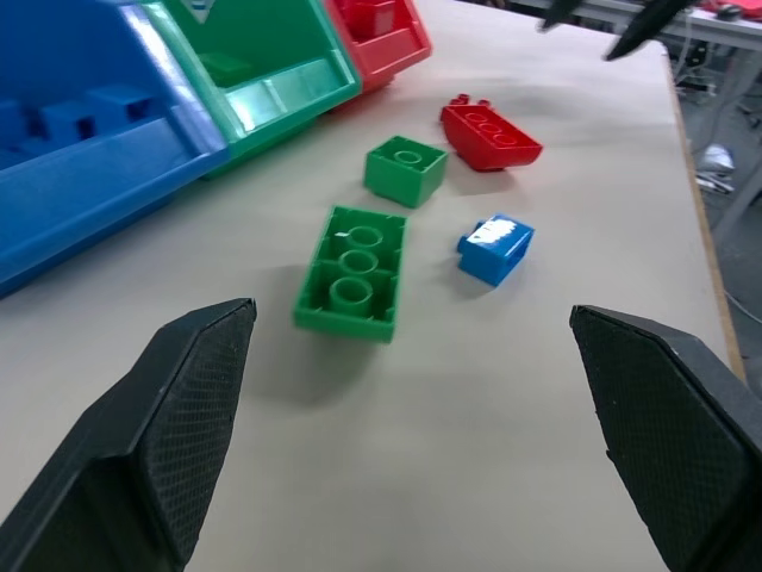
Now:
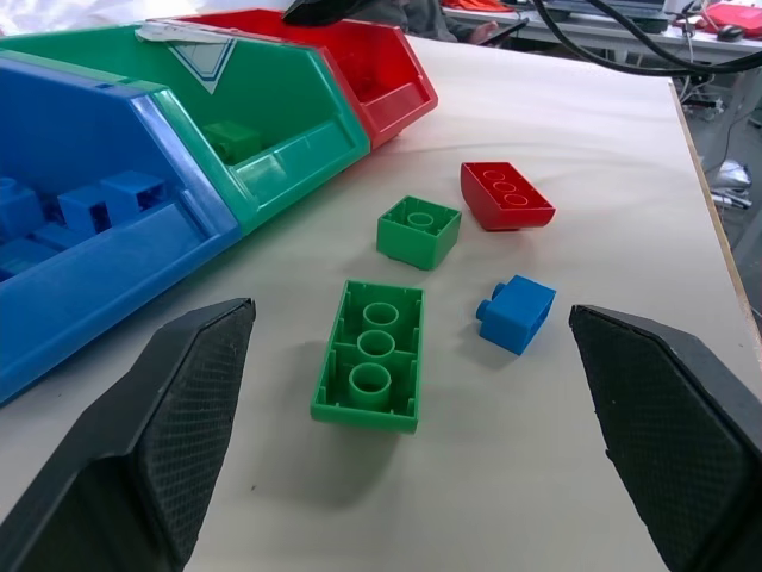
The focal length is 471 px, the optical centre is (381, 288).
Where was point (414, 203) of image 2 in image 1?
[403, 142]
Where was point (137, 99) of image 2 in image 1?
[127, 7]
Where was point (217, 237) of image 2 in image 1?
[206, 156]
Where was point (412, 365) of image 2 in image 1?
[392, 281]
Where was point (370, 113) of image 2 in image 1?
[364, 54]
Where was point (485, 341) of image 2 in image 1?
[463, 273]
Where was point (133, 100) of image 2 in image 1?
[123, 8]
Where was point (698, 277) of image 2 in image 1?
[671, 230]
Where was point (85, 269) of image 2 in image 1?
[72, 172]
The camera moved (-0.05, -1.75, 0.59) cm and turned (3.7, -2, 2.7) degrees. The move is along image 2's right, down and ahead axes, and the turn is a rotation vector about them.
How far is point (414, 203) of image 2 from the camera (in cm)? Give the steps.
Same point in image 1: (403, 142)
Lens distortion: small
Without the rotation = (403, 142) rotated by (-3.7, 2, -2.7) degrees = (413, 173)
Parallax in y = 173 - 203 = -30 px
Pixels from centre = 173 - 288 = -115 px
Depth = (focal length * move down - pixels from centre * move ahead) / parallax = (471 * (-1.75) - (-115) * 0.59) / (-30) = (-824.25 - (-67.85)) / (-30) = -756.4 / (-30) = 25.2 cm
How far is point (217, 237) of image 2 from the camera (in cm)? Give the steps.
Same point in image 1: (206, 156)
Lens distortion: small
Without the rotation = (206, 156) rotated by (-3.7, 2, -2.7) degrees = (222, 197)
Parallax in y = 197 - 237 = -40 px
Pixels from centre = 197 - 288 = -91 px
Depth = (focal length * move down - pixels from centre * move ahead) / parallax = (471 * (-1.75) - (-91) * 0.59) / (-40) = (-824.25 - (-53.69)) / (-40) = -770.56 / (-40) = 19.3 cm
